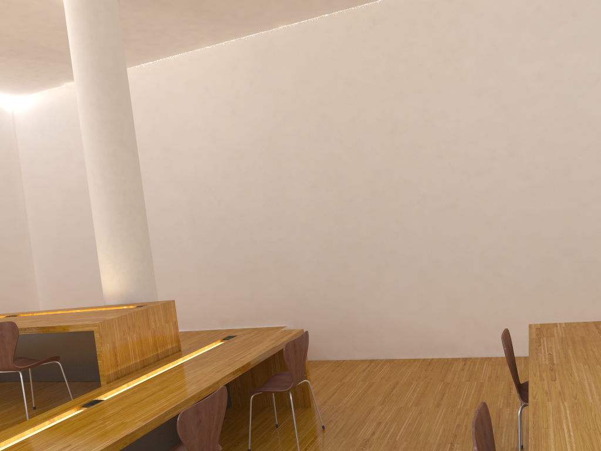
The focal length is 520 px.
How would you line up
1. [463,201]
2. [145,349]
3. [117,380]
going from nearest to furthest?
[117,380] < [145,349] < [463,201]

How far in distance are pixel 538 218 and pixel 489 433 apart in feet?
10.2

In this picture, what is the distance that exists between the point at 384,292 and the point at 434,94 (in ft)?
6.31

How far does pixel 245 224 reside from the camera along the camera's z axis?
18.6 feet

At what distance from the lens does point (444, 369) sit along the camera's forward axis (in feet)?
14.9

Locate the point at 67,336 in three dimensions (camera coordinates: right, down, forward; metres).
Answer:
(-1.94, 0.92, 4.33)

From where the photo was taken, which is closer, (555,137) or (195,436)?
(195,436)

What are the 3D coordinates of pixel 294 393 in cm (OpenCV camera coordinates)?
(-5, 132, 408)

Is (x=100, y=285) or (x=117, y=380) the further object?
(x=100, y=285)

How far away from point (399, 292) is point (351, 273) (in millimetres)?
510

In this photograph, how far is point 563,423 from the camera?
181 cm

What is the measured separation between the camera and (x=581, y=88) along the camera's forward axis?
4.31 m

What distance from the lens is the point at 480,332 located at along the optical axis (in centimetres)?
474

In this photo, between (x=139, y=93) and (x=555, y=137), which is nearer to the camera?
(x=555, y=137)

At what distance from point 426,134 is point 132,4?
9.42ft

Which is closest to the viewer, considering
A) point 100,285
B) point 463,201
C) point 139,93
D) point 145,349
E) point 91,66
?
point 145,349

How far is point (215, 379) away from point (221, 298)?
290 cm

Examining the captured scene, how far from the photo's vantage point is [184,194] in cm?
596

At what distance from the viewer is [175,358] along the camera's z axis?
3.65 meters

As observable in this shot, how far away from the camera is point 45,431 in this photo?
2.46 m

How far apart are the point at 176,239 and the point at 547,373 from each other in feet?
14.9

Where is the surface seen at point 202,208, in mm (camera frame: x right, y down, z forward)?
(-1103, -189, 5874)

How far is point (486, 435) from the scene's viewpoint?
5.88 feet
